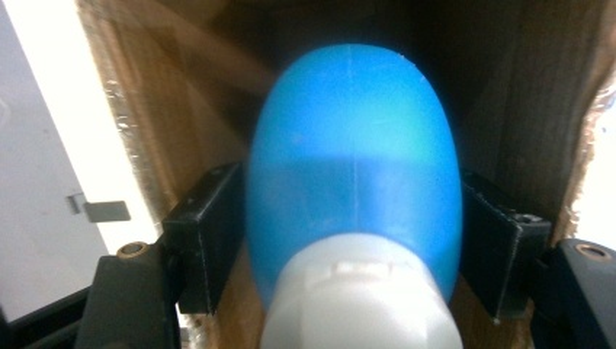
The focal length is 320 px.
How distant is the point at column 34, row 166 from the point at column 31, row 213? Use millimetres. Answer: 183
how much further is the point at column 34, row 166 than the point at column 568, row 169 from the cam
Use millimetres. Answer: 933
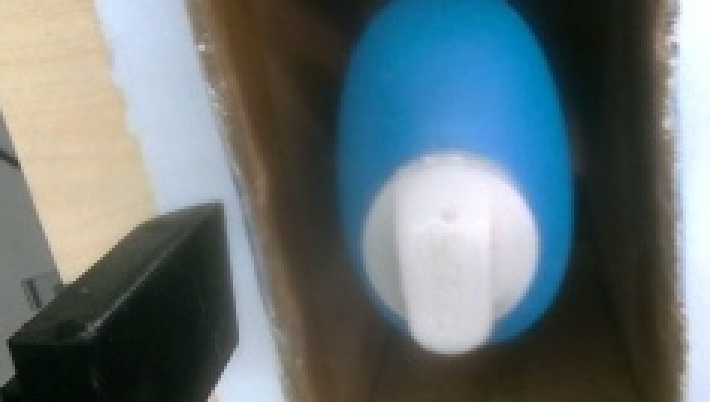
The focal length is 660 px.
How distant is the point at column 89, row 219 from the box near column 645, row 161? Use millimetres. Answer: 311
